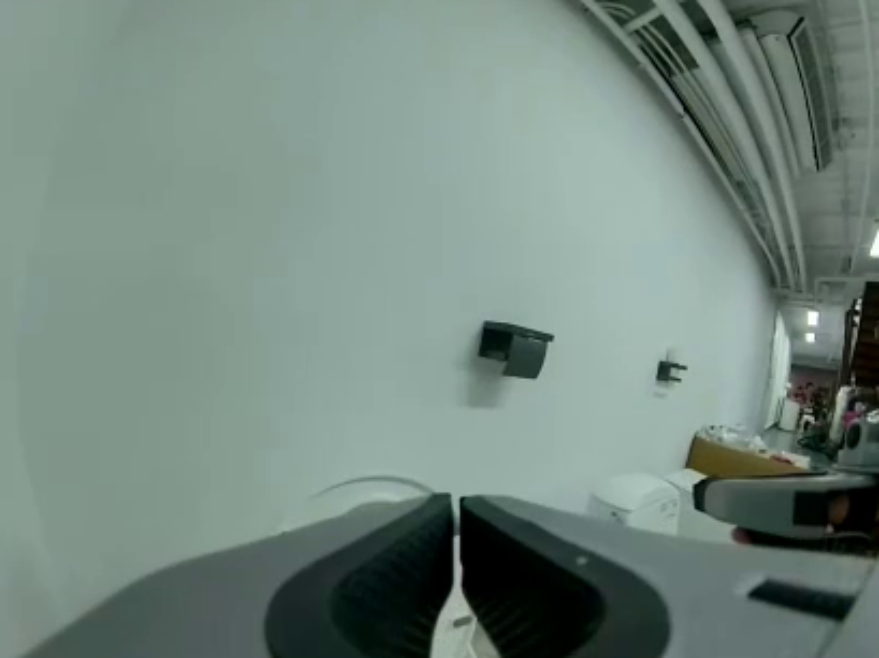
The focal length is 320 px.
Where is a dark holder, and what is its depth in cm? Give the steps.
Position in the image: (510, 345)
Edges: (479, 342), (543, 358)
Span in the image = √((543 − 479)² + (358 − 342)²) = 66 px
Actual span ≈ 17.9 cm
Distance from the camera = focal length × actual span ÷ span in the image = 320 × 17.9 ÷ 66 = 86.8 cm
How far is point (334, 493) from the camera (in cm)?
41.9
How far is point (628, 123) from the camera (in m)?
1.186
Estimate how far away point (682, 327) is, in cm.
163.7
